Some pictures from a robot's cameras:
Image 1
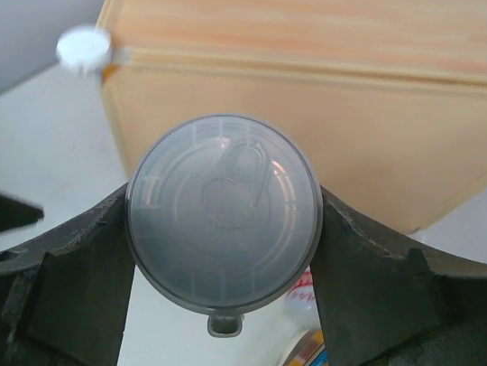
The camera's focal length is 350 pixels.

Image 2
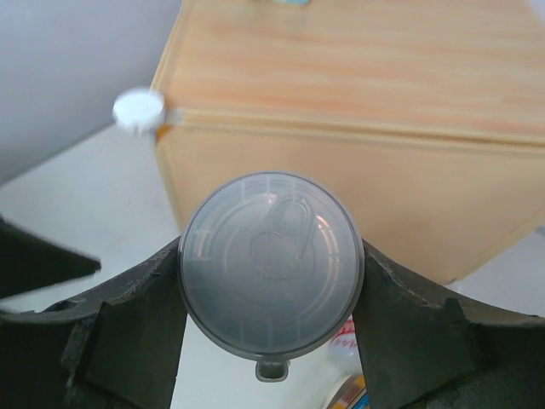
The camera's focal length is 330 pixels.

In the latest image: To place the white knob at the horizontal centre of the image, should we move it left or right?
Right.
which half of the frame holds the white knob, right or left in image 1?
Left.
